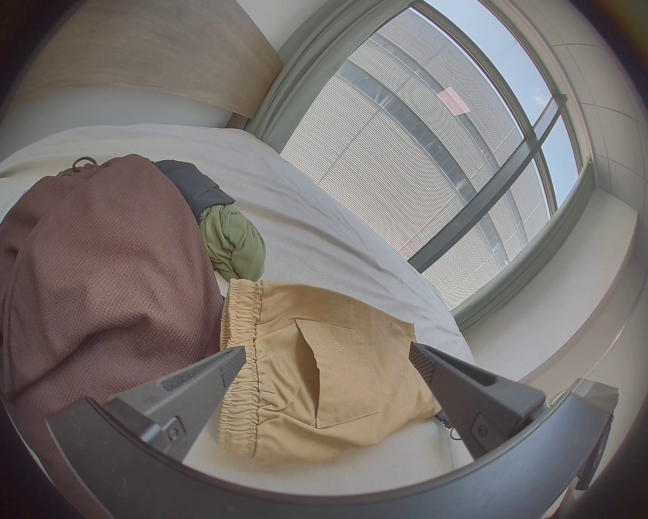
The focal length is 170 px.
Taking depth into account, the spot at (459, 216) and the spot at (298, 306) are 1547 millimetres apart.
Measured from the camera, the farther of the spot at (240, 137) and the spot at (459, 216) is the spot at (459, 216).
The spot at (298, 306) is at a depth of 200 millimetres.
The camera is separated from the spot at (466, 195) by 1117 millimetres.
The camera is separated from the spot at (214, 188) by 245 millimetres.
